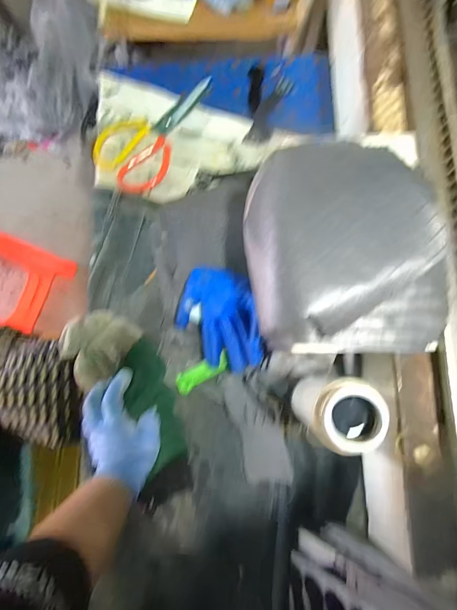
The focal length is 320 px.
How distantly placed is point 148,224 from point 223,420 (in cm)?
32.2

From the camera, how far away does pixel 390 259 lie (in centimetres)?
31.5

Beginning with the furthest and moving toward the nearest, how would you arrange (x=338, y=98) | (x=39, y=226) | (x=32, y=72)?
(x=39, y=226) > (x=32, y=72) > (x=338, y=98)

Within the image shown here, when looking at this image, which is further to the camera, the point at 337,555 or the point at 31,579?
the point at 337,555

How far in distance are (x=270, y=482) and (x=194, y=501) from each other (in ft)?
0.359

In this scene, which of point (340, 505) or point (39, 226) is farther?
point (39, 226)

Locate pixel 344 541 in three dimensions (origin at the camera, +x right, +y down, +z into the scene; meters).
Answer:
(0.142, 0.290, 0.376)

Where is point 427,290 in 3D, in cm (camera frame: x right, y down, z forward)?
(19.3, -1.4, 31.5)

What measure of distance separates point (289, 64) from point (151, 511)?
0.737 metres

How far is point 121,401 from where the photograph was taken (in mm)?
397

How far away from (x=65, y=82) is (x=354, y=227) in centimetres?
128.9

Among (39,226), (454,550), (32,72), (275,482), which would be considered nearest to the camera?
(454,550)

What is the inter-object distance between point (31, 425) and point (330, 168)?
0.621 metres

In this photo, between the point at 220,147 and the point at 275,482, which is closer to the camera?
the point at 275,482

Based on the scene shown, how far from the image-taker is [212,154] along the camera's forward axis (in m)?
0.534

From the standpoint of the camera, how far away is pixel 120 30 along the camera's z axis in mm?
543

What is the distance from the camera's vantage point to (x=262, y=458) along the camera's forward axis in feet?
1.390

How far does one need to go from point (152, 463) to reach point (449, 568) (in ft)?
1.092

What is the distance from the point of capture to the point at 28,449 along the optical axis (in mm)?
655

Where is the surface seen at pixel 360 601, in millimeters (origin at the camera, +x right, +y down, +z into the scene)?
(135, 304, 313)

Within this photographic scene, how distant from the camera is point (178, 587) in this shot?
40.9 cm

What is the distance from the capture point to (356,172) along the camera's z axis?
1.126 feet

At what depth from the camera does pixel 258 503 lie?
423mm
